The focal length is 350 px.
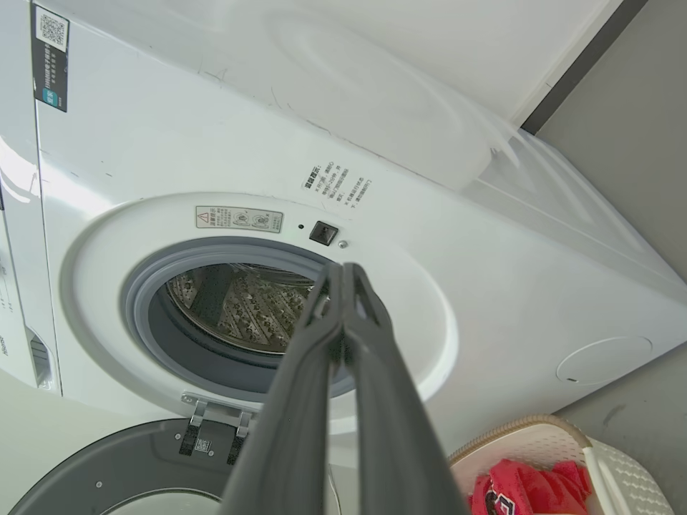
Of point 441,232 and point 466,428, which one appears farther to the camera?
point 466,428

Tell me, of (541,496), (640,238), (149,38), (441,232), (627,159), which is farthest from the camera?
(627,159)

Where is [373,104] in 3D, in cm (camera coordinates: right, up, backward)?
(3.1, 15.9, -36.1)

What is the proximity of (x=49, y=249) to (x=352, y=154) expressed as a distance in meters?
0.321

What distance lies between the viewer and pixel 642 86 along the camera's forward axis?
614mm

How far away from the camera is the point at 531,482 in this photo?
18.02 inches

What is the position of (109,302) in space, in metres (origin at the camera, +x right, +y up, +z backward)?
(-0.285, -0.054, -0.418)

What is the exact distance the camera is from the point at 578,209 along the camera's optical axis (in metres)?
0.455

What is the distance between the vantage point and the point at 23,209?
0.309 meters

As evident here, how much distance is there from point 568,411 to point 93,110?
70.3 cm

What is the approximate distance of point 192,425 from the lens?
0.552 meters

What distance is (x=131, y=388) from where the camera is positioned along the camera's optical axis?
0.533m

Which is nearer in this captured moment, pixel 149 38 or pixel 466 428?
pixel 149 38

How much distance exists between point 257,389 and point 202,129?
444 mm

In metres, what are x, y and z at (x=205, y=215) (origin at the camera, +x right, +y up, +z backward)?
(-0.131, 0.040, -0.329)

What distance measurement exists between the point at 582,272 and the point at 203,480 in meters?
0.584

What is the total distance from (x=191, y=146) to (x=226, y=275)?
597 mm

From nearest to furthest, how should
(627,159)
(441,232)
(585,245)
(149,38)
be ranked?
(149,38), (441,232), (585,245), (627,159)

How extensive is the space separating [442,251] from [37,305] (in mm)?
471

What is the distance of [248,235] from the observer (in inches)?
13.61

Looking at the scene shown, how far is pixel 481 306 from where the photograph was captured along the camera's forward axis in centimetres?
37.5

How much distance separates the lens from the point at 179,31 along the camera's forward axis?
10.22 inches

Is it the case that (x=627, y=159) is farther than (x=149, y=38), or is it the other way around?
(x=627, y=159)
